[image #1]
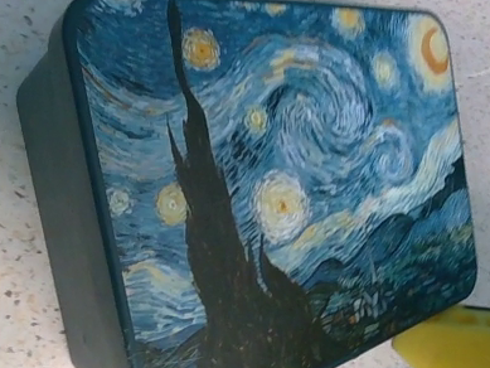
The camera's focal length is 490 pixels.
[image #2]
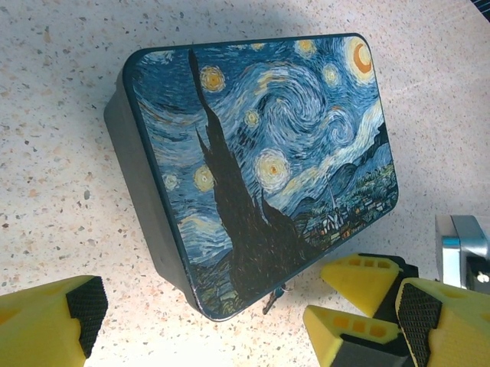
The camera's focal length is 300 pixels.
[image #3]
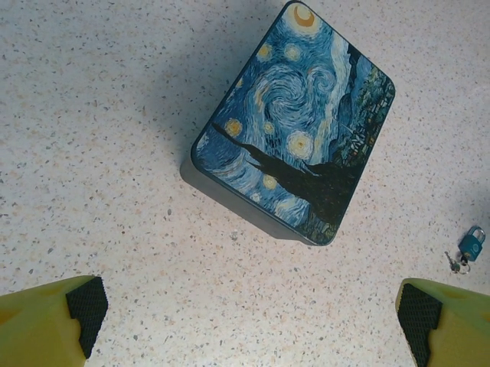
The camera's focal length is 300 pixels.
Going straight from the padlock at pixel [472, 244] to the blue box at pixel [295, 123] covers 0.31m.
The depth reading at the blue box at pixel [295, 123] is 0.23m.
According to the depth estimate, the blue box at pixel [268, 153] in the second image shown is 0.16m from the camera.
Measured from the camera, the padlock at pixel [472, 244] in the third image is 0.38m away.
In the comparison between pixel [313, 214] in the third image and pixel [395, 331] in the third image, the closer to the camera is pixel [313, 214] in the third image.
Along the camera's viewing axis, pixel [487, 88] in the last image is 0.44m out.
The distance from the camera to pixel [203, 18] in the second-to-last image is 0.22m.
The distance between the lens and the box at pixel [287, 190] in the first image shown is 0.16m.
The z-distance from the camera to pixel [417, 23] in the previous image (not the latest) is 0.40m.
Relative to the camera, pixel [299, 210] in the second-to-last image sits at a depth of 0.17m.
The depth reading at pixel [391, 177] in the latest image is 0.36m.
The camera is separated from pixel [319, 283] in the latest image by 0.30m.
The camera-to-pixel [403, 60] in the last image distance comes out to 0.39m.
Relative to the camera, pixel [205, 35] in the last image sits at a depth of 0.30m.
